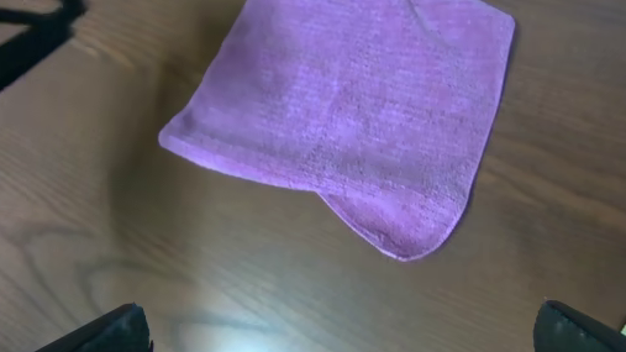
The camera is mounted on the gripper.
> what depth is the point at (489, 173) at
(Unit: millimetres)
341 mm
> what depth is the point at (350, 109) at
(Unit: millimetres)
391 mm
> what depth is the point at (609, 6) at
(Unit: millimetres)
364 mm
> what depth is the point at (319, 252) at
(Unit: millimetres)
354 mm
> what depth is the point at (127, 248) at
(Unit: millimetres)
401 mm
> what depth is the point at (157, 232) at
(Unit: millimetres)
398 mm
